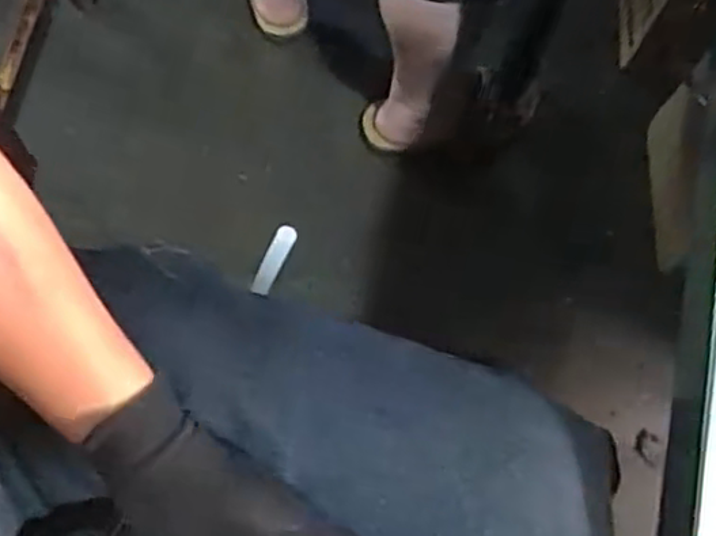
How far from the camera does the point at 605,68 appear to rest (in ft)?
3.81

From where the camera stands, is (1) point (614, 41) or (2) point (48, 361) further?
(1) point (614, 41)

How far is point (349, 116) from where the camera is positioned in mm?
1225

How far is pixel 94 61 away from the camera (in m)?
1.30

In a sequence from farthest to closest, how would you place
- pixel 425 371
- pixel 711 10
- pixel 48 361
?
pixel 711 10 > pixel 425 371 > pixel 48 361

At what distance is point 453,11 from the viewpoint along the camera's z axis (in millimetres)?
862

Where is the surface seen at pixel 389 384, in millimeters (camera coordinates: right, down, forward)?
(15, 60, 425)

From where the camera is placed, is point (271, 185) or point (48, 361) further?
point (271, 185)

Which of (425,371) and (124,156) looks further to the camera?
(124,156)

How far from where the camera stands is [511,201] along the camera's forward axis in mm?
1168

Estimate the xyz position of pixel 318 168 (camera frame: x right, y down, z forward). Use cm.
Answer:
(-6.0, -14.9, 123.4)

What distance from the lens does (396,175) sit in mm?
1207

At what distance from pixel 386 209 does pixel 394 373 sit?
78.7 centimetres

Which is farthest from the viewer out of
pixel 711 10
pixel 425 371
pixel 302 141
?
pixel 302 141

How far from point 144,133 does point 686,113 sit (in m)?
0.78

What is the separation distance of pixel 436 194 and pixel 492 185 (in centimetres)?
7.8

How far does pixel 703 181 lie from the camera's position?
41.99 inches

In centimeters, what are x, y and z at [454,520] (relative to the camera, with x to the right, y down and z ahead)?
(4.4, 11.7, 38.8)

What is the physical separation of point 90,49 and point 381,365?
1.06m

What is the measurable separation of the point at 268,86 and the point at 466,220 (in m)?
0.37

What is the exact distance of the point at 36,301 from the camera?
323mm

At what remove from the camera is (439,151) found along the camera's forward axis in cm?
118.9

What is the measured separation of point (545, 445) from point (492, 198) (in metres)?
0.80
